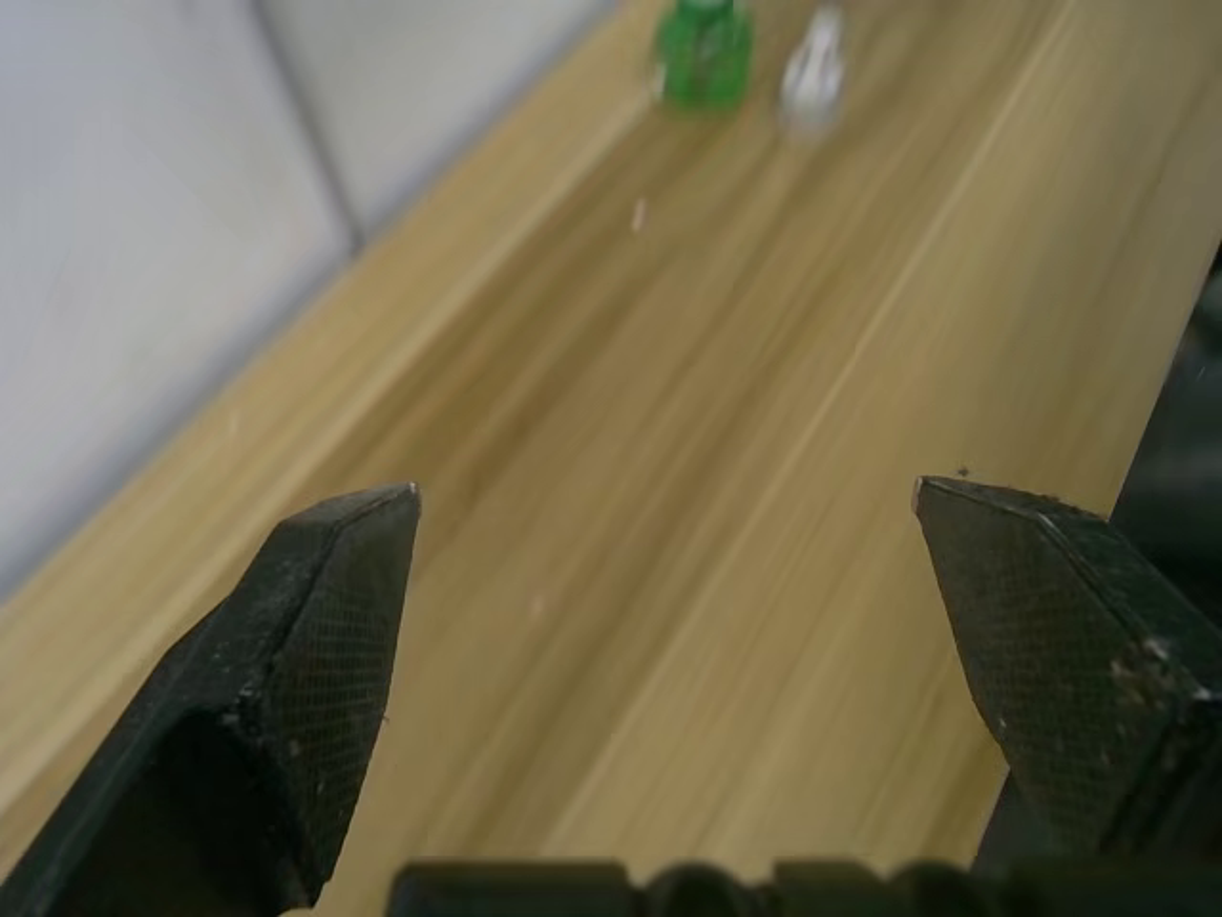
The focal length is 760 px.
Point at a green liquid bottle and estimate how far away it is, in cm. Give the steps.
Position in the image: (707, 37)
Endpoints: (659, 54), (751, 54)
Apparent size = 751 - 659 = 92 px
Real size ≈ 4.0 cm
Depth = focal length · real size / apparent size = 760 · 4.0 / 92 = 33.0 cm
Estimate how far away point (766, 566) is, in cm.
25.0
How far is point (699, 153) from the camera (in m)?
0.333
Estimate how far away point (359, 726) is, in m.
0.079
